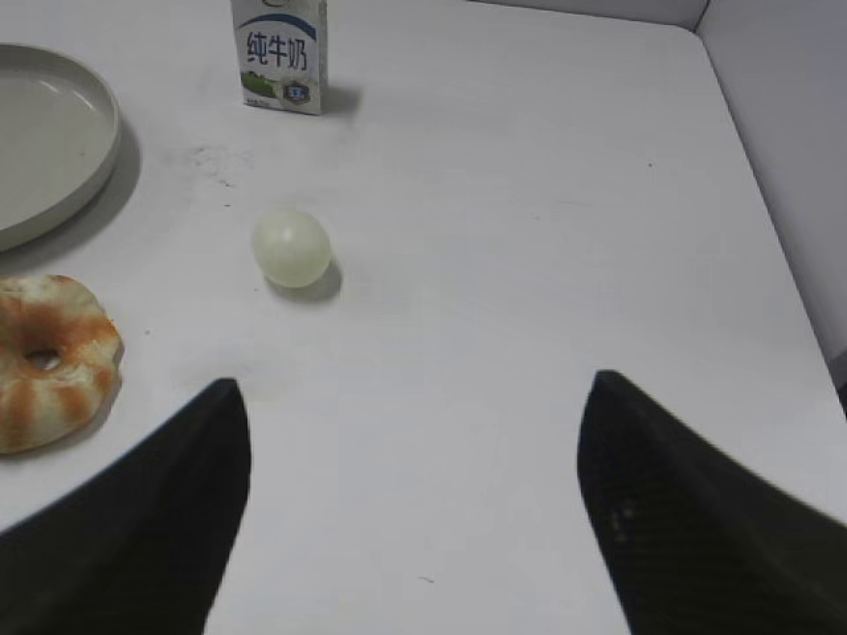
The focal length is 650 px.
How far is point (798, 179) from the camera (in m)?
0.494
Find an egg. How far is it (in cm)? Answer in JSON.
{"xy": [293, 252], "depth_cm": 38.0}
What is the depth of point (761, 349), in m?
0.408
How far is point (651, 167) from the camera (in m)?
0.510
